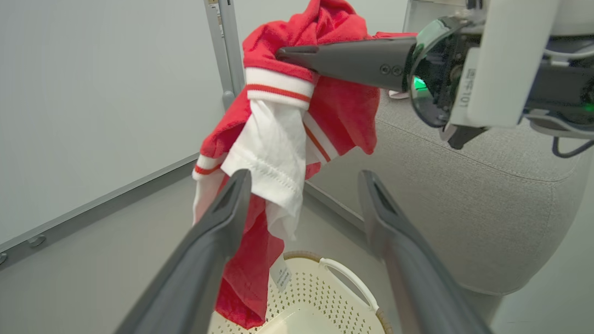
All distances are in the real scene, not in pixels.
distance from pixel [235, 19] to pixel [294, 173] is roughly 0.72 m
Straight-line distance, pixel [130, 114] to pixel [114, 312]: 0.45 m.
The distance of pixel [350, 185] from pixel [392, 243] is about 0.47 m.
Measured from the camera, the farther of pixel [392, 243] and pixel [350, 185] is pixel [350, 185].
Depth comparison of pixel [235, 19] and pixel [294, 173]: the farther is pixel [235, 19].
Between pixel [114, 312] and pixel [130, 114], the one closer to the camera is pixel [114, 312].
